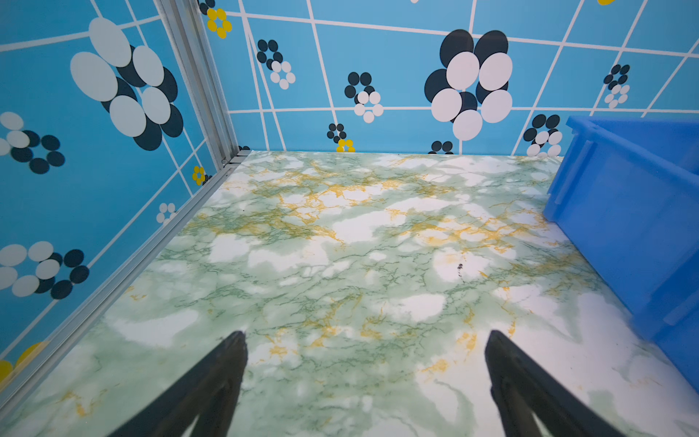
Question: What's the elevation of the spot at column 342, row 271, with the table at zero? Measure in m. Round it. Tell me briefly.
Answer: It's 0.00 meters up.

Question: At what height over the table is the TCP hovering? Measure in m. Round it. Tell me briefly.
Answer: The drop is 0.10 meters.

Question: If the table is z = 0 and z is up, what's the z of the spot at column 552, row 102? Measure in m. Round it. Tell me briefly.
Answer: Its height is 0.07 meters.

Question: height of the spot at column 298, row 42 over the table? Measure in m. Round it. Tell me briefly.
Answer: Its height is 0.16 meters.

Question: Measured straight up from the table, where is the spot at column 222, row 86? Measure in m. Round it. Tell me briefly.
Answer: It's 0.11 meters up.

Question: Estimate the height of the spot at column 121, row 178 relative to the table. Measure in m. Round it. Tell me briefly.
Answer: Its height is 0.05 meters.

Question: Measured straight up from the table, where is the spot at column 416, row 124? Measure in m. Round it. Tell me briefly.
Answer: Its height is 0.04 meters.

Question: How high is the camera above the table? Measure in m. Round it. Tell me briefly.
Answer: It's 0.20 meters up.

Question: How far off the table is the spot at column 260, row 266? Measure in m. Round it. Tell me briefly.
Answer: It's 0.00 meters up.

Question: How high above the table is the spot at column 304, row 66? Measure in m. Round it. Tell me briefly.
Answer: It's 0.13 meters up.

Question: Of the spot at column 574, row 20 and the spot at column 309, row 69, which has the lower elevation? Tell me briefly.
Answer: The spot at column 309, row 69 is lower.

